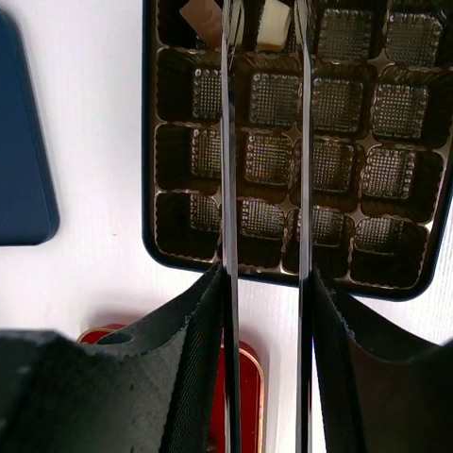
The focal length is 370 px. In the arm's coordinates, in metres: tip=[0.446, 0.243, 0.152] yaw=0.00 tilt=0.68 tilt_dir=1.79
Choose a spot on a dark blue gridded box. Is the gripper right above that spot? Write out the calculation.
Dark blue gridded box: pixel (146, 142)
Where the gripper would land: (293, 225)
Gap right in the picture ≈ -0.088 m
Gap up in the picture ≈ 0.051 m
Picture right, in the arm's axes = (cos(yaw), sin(yaw)) = (cos(0.00), sin(0.00)) = (1.000, 0.000)
Picture up, in the arm's axes = (-sin(yaw), cos(yaw)) = (0.000, 1.000)
Move = gap right * picture right + gap up * picture up = -0.088 * (1.000, 0.000) + 0.051 * (0.000, 1.000) = (-0.088, 0.051) m
Goal = tip + move = (0.446, 0.243) + (-0.088, 0.051) = (0.358, 0.294) m
Distance to move = sqrt((-0.088)^2 + 0.051^2) = 0.102 m
Lined up (within 0.02 m)? 0.102 >= 0.02, so no
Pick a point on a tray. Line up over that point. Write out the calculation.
Tray: pixel (250, 402)
Where the gripper would land: (293, 225)
Gap right in the picture ≈ -0.038 m
Gap up in the picture ≈ -0.165 m
Picture right, in the arm's axes = (cos(yaw), sin(yaw)) = (cos(0.00), sin(0.00)) = (1.000, 0.000)
Picture up, in the arm's axes = (-sin(yaw), cos(yaw)) = (0.000, 1.000)
Move = gap right * picture right + gap up * picture up = -0.038 * (1.000, 0.000) + (-0.165) * (0.000, 1.000) = (-0.038, -0.165) m
Goal = tip + move = (0.446, 0.243) + (-0.038, -0.165) = (0.408, 0.078) m
Distance to move = sqrt((-0.038)^2 + (-0.165)^2) = 0.169 m
Lined up to begin with (within 0.02 m)? 0.169 >= 0.02, so no
